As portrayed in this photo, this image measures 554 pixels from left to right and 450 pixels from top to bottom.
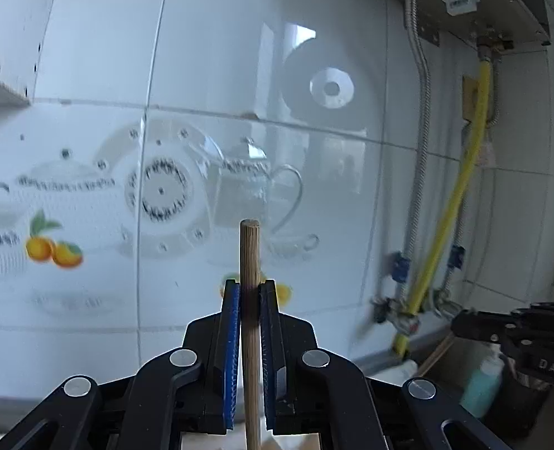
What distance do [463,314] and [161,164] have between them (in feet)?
1.029

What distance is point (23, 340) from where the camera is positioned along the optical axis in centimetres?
29.8

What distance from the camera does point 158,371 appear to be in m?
0.070

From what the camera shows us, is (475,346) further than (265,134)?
Yes

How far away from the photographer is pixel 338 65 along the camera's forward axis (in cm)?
42.0

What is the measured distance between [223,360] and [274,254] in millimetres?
350

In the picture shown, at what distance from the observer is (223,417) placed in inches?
2.57

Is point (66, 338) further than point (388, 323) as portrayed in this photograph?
No

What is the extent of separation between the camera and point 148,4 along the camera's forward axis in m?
0.293

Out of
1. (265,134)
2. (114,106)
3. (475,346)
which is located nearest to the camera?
(114,106)

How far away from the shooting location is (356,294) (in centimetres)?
51.4

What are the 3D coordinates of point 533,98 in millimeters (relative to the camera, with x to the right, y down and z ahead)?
(516, -238, 509)

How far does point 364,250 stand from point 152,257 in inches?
11.91

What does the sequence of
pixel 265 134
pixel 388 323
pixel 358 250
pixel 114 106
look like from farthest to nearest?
pixel 388 323
pixel 358 250
pixel 265 134
pixel 114 106

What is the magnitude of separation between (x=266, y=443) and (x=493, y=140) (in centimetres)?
68.1

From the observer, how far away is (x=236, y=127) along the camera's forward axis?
1.219 ft

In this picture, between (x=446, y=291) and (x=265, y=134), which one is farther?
(x=446, y=291)

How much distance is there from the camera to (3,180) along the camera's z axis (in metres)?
0.262

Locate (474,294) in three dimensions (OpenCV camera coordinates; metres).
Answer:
(0.433, 0.156, 0.655)

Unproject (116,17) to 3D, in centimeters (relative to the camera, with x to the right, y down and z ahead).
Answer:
(-16.4, -21.4, 28.1)

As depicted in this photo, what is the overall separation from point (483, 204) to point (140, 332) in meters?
0.677

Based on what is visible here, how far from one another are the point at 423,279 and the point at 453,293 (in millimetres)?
175

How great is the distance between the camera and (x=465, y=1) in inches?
14.25
